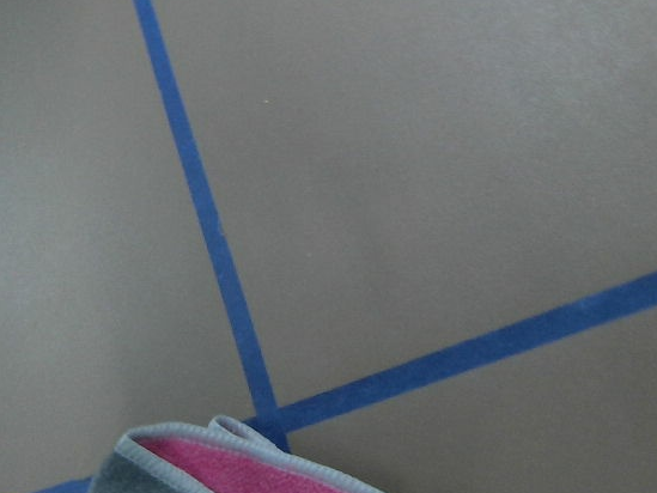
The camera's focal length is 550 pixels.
farther one between the point at (321, 141) and the point at (290, 455)	point at (321, 141)
farther one between the point at (36, 271) and the point at (592, 311)	point at (36, 271)
farther one between the point at (16, 85) and the point at (111, 317)	point at (16, 85)
viewer distance to the point at (259, 346) (inches)	9.0
the point at (321, 141) to the point at (592, 311) dist (inches)	4.9
